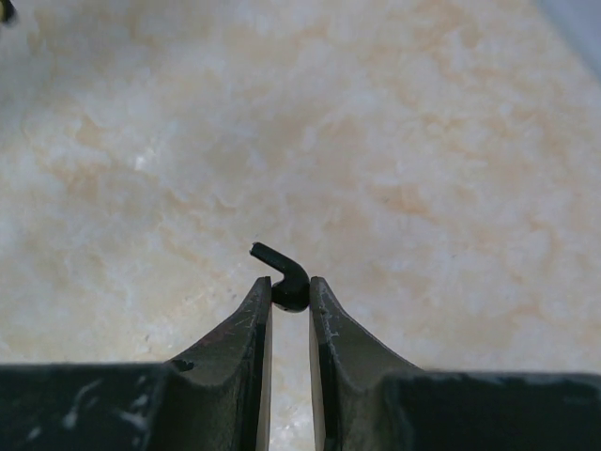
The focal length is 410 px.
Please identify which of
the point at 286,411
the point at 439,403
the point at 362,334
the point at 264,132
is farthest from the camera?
the point at 264,132

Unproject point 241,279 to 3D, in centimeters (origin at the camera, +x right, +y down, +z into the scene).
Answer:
(-5.6, 5.1, 38.6)

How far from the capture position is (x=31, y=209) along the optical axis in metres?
0.386

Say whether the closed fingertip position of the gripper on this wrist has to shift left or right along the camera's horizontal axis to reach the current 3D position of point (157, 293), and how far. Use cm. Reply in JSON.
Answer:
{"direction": "left", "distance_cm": 13.2}

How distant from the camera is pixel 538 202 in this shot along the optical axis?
407mm

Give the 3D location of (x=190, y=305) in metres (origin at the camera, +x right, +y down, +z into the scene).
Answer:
(-0.103, 0.075, 0.381)

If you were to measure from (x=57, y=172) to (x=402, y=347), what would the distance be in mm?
371

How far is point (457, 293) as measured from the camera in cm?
39.2

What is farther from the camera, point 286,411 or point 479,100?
point 479,100

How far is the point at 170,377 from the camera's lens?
0.035m

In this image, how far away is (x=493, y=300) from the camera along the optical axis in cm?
39.3

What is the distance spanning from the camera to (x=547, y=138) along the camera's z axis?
416 millimetres

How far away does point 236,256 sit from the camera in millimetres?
389

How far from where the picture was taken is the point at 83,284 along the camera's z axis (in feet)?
1.246

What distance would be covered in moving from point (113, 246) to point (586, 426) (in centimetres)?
40.7

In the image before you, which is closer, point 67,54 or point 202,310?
point 202,310

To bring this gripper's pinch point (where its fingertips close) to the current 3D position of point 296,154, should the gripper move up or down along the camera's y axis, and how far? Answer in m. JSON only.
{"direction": "up", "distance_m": 0.091}

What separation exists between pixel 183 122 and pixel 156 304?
178 millimetres

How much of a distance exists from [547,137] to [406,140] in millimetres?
149

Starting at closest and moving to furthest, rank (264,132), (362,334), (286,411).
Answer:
(362,334)
(286,411)
(264,132)

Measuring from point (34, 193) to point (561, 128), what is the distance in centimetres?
53.3

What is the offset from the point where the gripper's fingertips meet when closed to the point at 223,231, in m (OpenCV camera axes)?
(-0.072, -0.016, 0.242)

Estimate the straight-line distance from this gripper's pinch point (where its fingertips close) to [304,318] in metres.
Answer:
0.245

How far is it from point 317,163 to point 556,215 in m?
0.247

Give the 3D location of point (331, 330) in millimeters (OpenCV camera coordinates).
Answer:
(7, 24, 93)

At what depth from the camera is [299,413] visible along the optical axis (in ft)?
1.223

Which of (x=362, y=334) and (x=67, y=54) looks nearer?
(x=362, y=334)
